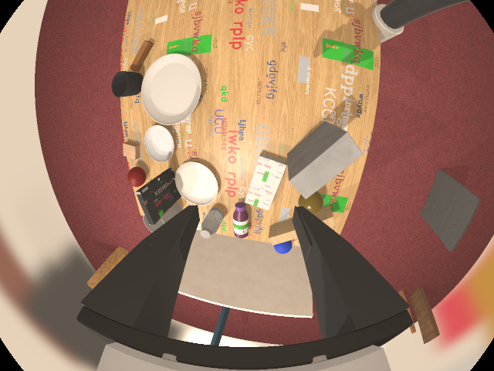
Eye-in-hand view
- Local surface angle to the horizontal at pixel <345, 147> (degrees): 0°
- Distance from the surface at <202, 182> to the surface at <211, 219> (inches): 4 inches
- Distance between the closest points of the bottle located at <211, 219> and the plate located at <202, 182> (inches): 1 inch
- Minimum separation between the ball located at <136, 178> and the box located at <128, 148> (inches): 1 inch
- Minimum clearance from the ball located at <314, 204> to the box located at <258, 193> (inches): 2 inches
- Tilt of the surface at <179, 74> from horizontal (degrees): 0°
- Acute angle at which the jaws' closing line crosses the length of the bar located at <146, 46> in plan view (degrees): 51°
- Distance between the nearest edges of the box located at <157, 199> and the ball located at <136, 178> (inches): 3 inches
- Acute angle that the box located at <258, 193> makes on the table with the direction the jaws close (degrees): 75°
